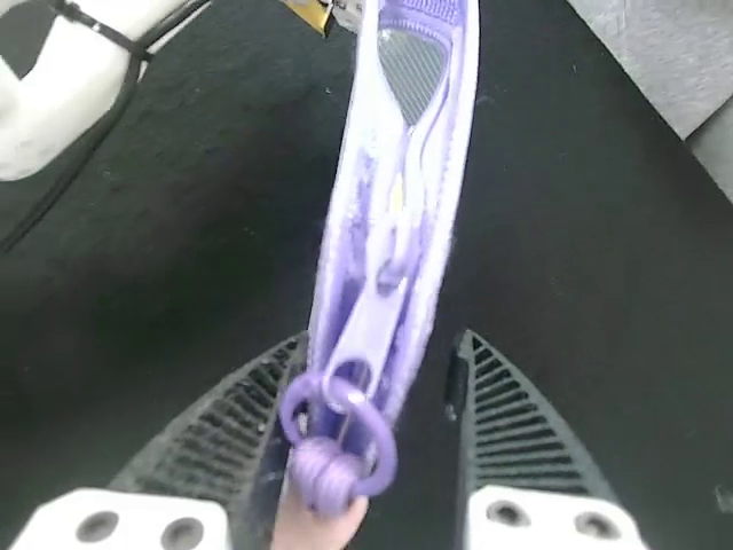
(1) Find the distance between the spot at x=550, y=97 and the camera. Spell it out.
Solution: thirty-eight centimetres
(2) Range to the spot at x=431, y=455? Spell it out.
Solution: thirty centimetres
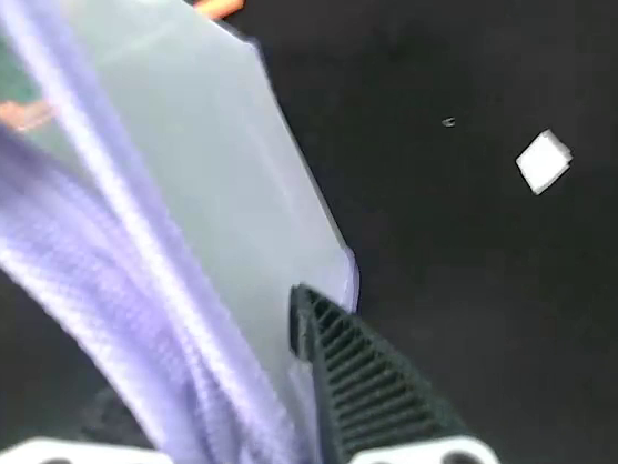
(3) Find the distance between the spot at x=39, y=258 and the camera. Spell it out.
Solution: nine centimetres
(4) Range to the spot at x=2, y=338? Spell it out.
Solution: twenty-six centimetres
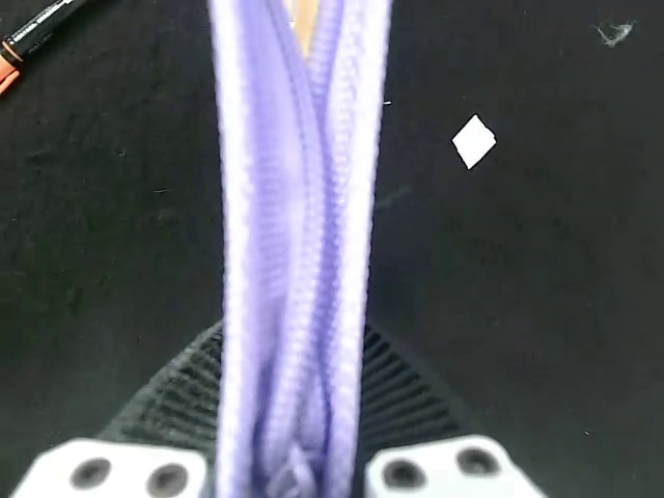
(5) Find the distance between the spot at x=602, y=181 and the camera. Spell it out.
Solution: twenty-nine centimetres
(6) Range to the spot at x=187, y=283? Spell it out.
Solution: twenty-six centimetres
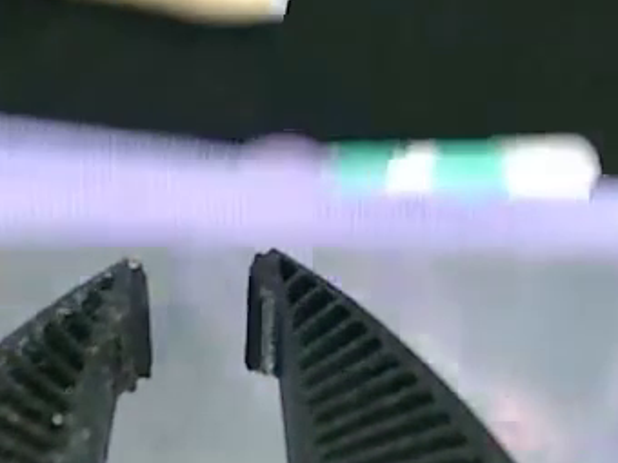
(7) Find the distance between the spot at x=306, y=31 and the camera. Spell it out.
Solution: eighteen centimetres
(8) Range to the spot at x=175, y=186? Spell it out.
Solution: seventeen centimetres
